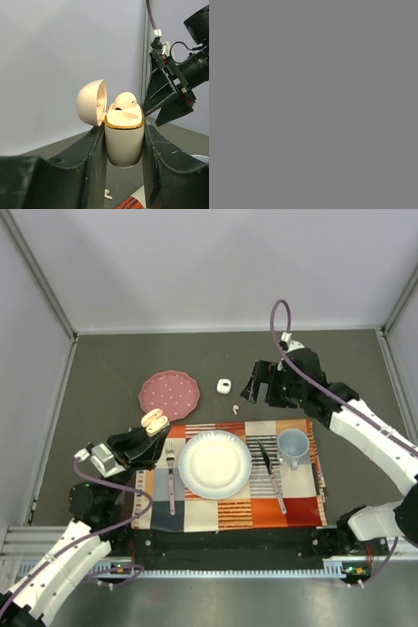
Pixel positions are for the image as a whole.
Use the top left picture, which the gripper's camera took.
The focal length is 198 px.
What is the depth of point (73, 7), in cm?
72.1
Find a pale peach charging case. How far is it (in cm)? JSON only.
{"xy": [123, 138], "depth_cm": 11.3}
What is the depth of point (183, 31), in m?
0.886
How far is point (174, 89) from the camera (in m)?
0.329
